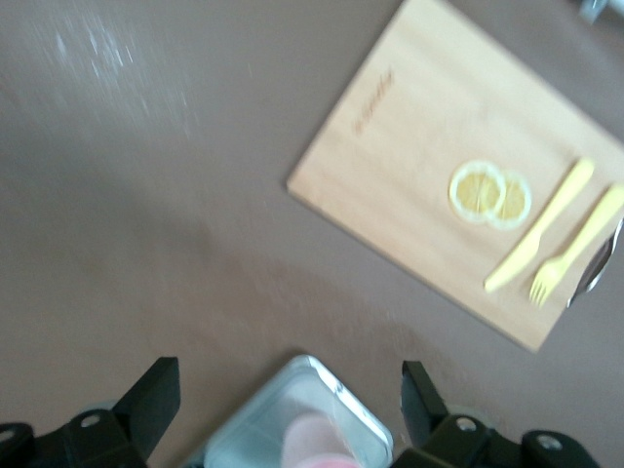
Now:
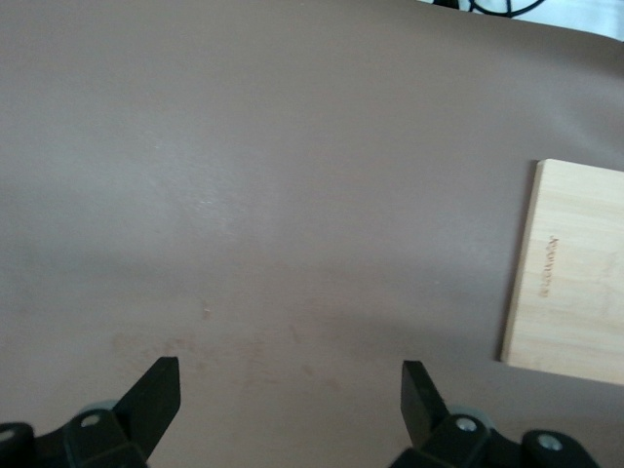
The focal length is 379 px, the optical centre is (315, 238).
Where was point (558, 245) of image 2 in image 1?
[393, 83]
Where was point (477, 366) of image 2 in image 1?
[256, 177]
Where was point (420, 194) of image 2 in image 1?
out of view
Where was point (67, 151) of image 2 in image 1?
out of view
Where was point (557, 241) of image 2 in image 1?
[393, 78]
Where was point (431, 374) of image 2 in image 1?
[202, 163]
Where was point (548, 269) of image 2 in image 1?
[373, 104]
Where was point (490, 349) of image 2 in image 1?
[279, 166]
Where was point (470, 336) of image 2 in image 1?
[262, 142]
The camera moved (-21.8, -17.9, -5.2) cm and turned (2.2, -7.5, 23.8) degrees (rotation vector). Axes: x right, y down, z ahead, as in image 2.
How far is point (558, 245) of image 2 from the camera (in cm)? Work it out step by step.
Match in image 1: (393, 83)
Lens distortion: small
Corrected for the turn = (393, 83) rotated by (-2.2, 7.5, -23.8) degrees = (375, 67)
Disparity in x = 375 - 558 = -183 px
Pixels from centre = 375 - 315 = 60 px
Depth = (focal length * move right - pixels from centre * move ahead) / disparity = (379 * (-21.8) - 60 * (-5.2)) / (-183) = (-8262.2 - (-312)) / (-183) = -7950.2 / (-183) = 43.4 cm
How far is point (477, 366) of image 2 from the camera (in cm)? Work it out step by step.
Match in image 1: (256, 177)
Lens distortion: small
Corrected for the turn = (256, 177) rotated by (-2.2, 7.5, -23.8) degrees = (289, 211)
Disparity in x = 289 - 477 = -188 px
Pixels from centre = 289 - 315 = -26 px
Depth = (focal length * move right - pixels from centre * move ahead) / disparity = (379 * (-21.8) - (-26) * (-5.2)) / (-188) = (-8262.2 - 135.2) / (-188) = -8397.4 / (-188) = 44.7 cm
